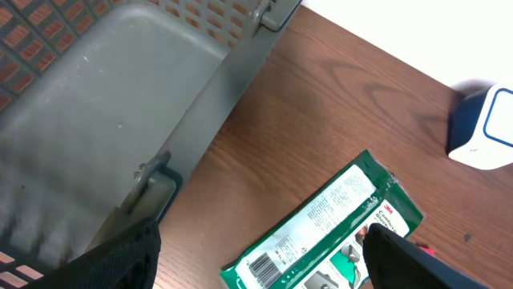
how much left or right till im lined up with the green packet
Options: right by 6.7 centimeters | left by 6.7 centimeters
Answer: right by 6.7 centimeters
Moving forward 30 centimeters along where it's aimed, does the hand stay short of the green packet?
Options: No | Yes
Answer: No
